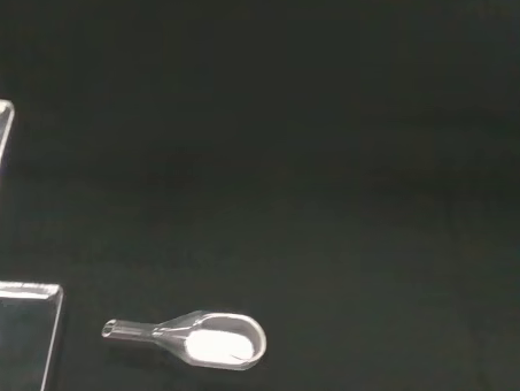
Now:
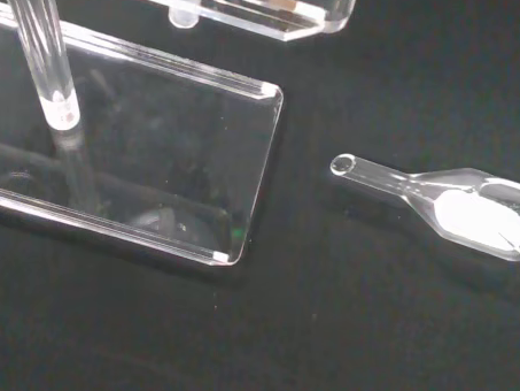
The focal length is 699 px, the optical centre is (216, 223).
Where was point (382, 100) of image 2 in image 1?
[138, 279]
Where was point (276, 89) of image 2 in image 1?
[57, 287]
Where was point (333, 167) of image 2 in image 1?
[103, 332]
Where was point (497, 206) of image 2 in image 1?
[229, 334]
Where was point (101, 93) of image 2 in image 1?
out of view
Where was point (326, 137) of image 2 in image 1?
[99, 313]
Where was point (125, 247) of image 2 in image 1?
out of view
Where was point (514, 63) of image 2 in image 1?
[229, 237]
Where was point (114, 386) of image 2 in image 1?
out of view
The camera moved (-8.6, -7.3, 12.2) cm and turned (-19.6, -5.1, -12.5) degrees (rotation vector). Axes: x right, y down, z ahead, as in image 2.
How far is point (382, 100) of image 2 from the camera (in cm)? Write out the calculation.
Same point in image 1: (138, 279)
Lens distortion: small
Without the rotation = (138, 279) rotated by (19.6, 5.1, 12.5) degrees = (215, 25)
Disparity in x = 215 − 382 = -167 px
Pixels from centre = 215 − 216 = -1 px
Depth = (focal length × move right − pixels from centre × move ahead) ÷ disparity = (699 × (-8.6) − (-1) × 12.2) ÷ (-167) = (-6011.4 − (-12.2)) ÷ (-167) = -5999.2 ÷ (-167) = 35.9 cm
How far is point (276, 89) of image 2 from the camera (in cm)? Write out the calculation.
Same point in image 1: (57, 287)
Lens distortion: small
Without the rotation = (57, 287) rotated by (19.6, 5.1, 12.5) degrees = (133, 16)
Disparity in x = 133 − 276 = -143 px
Pixels from centre = 133 − 216 = -83 px
Depth = (focal length × move right − pixels from centre × move ahead) ÷ disparity = (699 × (-8.6) − (-83) × 12.2) ÷ (-143) = (-6011.4 − (-1012.6)) ÷ (-143) = -4998.8 ÷ (-143) = 35.0 cm
